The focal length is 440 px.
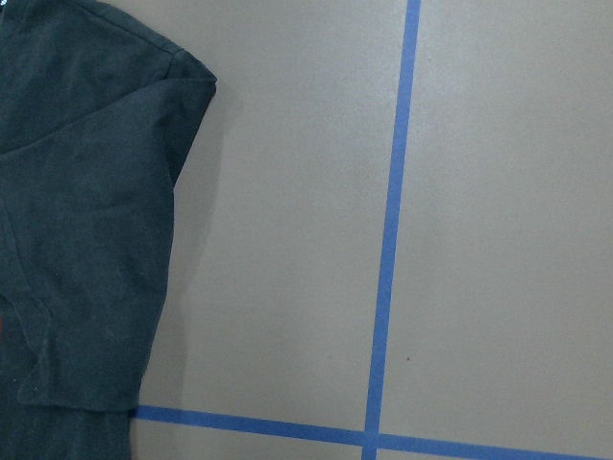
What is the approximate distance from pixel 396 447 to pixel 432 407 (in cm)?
3.6

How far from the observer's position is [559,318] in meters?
0.310

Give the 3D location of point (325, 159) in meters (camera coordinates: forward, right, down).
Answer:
(0.327, 0.014, -0.052)

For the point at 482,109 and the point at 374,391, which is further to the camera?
the point at 482,109

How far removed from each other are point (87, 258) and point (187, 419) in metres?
0.133

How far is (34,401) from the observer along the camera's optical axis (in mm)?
297

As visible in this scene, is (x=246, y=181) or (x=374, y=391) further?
(x=246, y=181)

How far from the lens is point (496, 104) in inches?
12.94

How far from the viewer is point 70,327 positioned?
30.7cm

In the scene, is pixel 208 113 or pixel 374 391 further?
pixel 208 113

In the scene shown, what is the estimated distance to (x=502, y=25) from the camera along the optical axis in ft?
1.102

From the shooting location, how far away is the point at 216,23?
34.2cm

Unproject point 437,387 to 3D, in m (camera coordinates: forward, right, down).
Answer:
(0.306, 0.090, 0.109)

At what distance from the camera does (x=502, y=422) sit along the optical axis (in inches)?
11.91

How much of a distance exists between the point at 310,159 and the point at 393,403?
0.182 meters

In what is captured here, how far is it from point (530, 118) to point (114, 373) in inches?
13.55

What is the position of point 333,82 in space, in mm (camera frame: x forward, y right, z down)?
(334, 21, -111)

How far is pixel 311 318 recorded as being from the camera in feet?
1.028

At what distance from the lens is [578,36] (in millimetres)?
334

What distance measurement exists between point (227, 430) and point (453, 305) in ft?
0.588

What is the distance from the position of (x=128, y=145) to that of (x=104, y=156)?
2.1 centimetres
